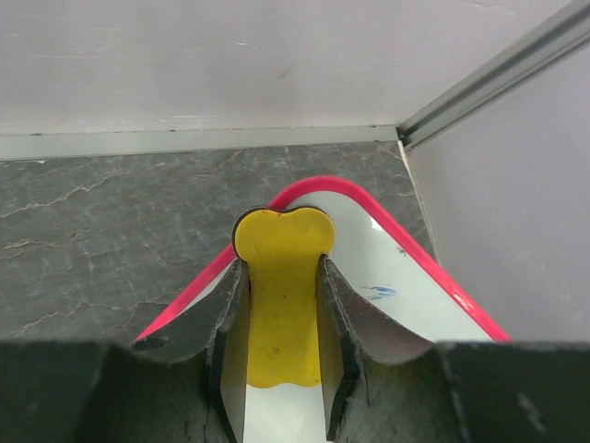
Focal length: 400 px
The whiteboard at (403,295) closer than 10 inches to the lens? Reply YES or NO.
YES
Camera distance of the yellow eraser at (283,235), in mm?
~144 millimeters
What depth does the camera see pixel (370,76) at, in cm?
~36.3 centimeters
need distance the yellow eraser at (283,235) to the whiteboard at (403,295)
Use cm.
~5.5 centimeters
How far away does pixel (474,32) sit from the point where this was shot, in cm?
~33.3 centimeters
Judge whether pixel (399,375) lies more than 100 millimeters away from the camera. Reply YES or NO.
NO
